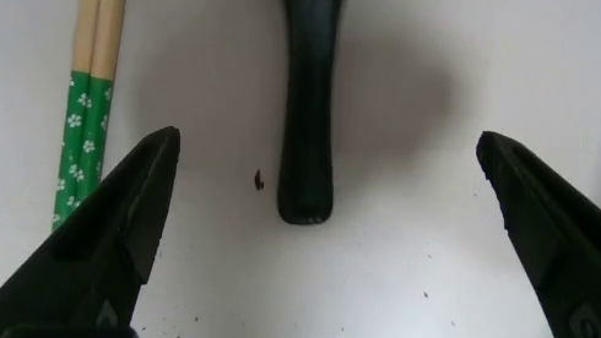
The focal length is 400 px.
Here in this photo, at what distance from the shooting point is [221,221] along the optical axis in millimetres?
159

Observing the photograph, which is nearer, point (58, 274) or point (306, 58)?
point (58, 274)

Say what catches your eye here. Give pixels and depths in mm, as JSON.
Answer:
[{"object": "black spoon", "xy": [307, 77], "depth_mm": 146}]

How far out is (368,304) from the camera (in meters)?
0.168

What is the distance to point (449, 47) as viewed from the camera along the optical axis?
0.156 m

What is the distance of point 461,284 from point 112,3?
175mm

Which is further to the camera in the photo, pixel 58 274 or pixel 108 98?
pixel 108 98

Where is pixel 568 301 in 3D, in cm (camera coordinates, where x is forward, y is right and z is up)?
(8.5, 5.7, -2.8)

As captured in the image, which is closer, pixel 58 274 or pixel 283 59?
pixel 58 274

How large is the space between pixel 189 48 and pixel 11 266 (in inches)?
4.29

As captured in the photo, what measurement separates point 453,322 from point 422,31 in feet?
0.400

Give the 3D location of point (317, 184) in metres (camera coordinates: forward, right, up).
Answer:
(0.153, 0.006, -0.005)

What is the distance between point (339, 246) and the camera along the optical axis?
16.4cm

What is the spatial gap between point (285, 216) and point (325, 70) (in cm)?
5.8

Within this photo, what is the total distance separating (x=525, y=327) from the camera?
0.174 metres

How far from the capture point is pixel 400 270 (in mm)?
167

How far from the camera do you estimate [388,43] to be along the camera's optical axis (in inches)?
6.04

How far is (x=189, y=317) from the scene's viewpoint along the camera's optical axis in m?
0.164
